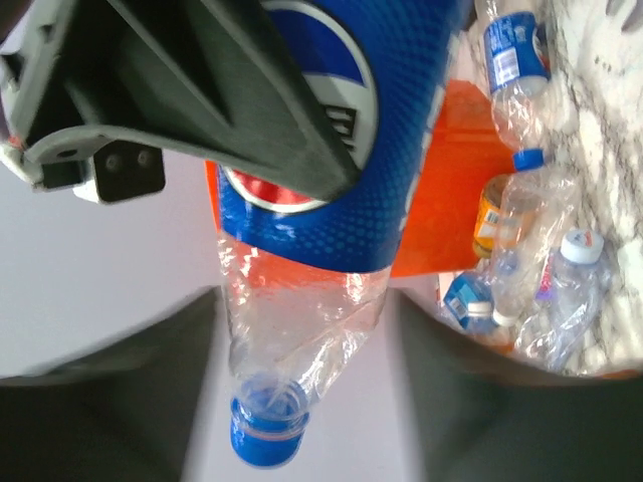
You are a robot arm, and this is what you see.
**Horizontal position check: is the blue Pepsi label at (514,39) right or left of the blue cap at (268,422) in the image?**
right

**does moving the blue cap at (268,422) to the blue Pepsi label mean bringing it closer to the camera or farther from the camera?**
farther

